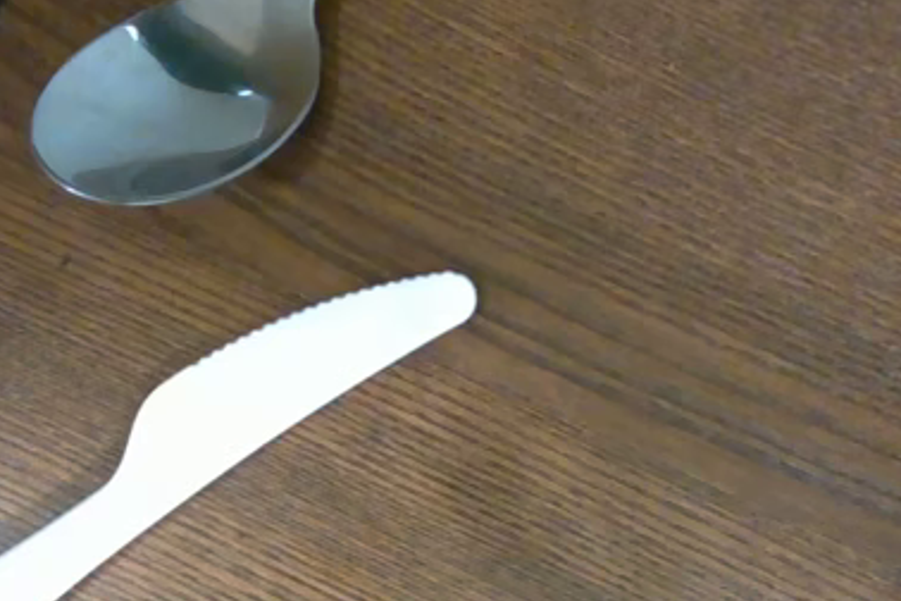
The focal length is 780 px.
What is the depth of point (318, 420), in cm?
16.2
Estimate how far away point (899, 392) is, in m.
0.161
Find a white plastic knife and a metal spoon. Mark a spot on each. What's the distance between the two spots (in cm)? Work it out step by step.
White plastic knife: at (258, 387), depth: about 16.0 cm
Metal spoon: at (172, 103), depth: about 15.0 cm
Offset across the image: about 5.7 cm
Depth offset = 16.0 - 15.0 = 1.0 cm
Total distance = sqrt(offset across the image^2 + depth offset^2) = sqrt(5.7^2 + 1.0^2) = 5.8 cm
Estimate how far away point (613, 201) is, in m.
0.165
